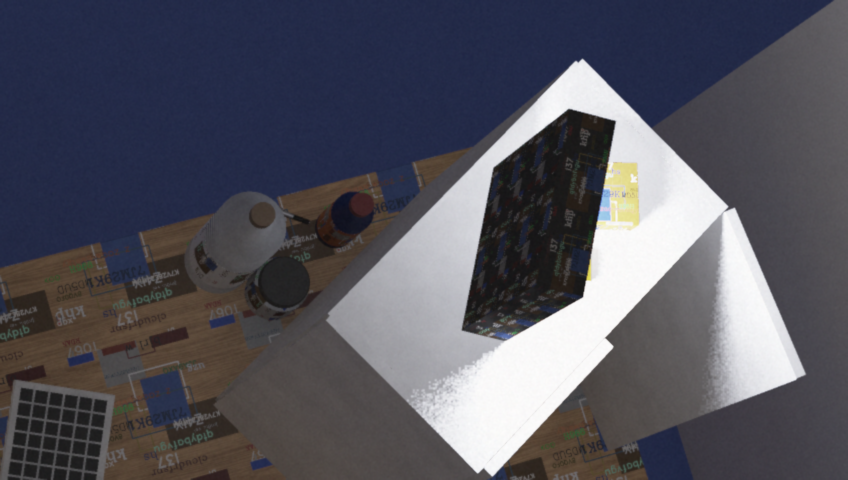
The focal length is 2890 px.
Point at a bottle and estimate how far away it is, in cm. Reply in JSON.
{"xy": [235, 242], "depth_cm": 352.6}
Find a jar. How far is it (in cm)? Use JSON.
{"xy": [277, 288], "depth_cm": 369.0}
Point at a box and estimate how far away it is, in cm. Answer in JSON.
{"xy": [539, 226], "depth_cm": 289.5}
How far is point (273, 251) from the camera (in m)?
3.551
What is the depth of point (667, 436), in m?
4.533
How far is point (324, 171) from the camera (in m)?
4.476
